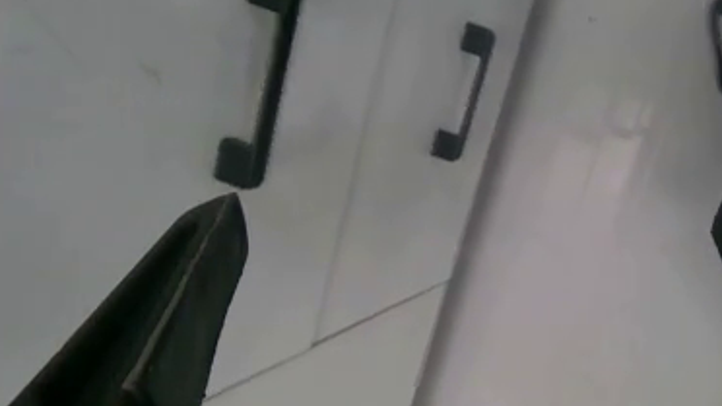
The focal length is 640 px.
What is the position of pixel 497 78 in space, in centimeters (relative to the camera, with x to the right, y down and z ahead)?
(11.9, -10.9, 55.7)

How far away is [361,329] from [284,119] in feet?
0.722

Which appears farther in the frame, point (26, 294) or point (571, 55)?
point (571, 55)

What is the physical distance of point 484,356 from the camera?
73.1 centimetres

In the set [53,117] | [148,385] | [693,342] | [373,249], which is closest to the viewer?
[148,385]

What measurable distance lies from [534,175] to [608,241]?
0.349ft

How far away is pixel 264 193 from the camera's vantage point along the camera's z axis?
0.368 m

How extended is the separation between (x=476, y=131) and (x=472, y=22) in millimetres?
104

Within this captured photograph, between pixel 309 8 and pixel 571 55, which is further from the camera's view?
pixel 571 55

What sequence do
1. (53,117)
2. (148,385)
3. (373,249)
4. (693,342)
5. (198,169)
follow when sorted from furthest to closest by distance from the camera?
1. (693,342)
2. (373,249)
3. (198,169)
4. (53,117)
5. (148,385)

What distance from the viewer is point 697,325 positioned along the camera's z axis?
600mm

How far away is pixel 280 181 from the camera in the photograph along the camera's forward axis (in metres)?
0.375

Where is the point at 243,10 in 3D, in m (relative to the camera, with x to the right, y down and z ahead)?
(-0.055, -0.090, 0.313)

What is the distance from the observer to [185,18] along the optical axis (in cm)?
29.0

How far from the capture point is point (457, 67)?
494 mm

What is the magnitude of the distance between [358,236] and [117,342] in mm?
373

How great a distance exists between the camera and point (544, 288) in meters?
0.685

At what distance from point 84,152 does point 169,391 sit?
20.7 cm

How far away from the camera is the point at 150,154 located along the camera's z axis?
0.980 ft

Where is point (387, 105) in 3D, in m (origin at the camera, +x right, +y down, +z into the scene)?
(0.018, -0.065, 0.436)

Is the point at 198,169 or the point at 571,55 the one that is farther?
the point at 571,55

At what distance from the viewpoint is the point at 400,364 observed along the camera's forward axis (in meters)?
0.603

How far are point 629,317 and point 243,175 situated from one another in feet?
1.556
